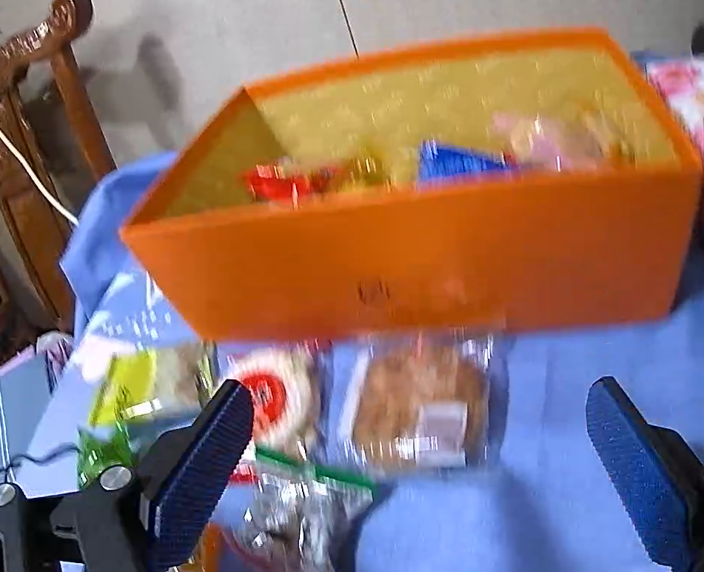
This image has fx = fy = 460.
Q1. Judging by depth only, is the round red-and-white cracker pack seen at (x=275, y=399) nearer to the viewer than the foil pack seen at (x=294, y=533)?
A1. no

Q2. Out of the orange box seen at (x=420, y=266) and point (x=277, y=9), which one is the farther away? Use a full sentence.
A2. Of the orange box seen at (x=420, y=266) and point (x=277, y=9), the more remote from the camera is point (x=277, y=9).

Q3. Answer this for the image: point (x=29, y=270) closer to the camera than the pink bag seen at (x=545, y=140)?
A3. no

